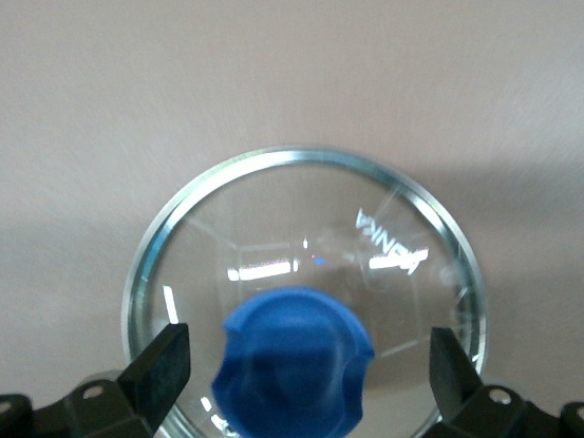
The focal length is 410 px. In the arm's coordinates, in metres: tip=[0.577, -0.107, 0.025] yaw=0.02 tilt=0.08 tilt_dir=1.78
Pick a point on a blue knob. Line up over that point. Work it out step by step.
Blue knob: at (296, 365)
Going straight down, the gripper lands at: (310, 350)
Error right in the image: about -0.003 m
Error up in the image: about 0.001 m
Image right, in the arm's axes = (cos(yaw), sin(yaw)) = (cos(0.02), sin(0.02)) = (1.000, 0.020)
Image up, in the arm's axes = (-sin(yaw), cos(yaw)) = (-0.020, 1.000)
Move = error right * image right + error up * image up = -0.003 * (1.000, 0.020) + 0.001 * (-0.020, 1.000) = (-0.003, 0.001) m
Target = tip + move = (0.577, -0.107) + (-0.003, 0.001) = (0.574, -0.106) m
Length of the move = sqrt((-0.003)^2 + 0.001^2) = 0.003 m
Already lined up (within 0.02 m)? 0.003 < 0.02, so yes
